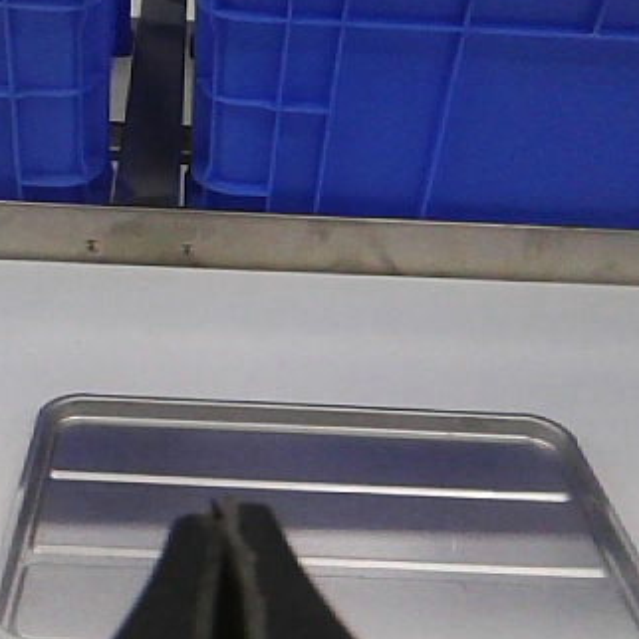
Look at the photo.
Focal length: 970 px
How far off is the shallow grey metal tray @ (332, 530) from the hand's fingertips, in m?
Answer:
0.265 m.
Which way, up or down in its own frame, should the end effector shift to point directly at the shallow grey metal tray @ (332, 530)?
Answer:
Down.
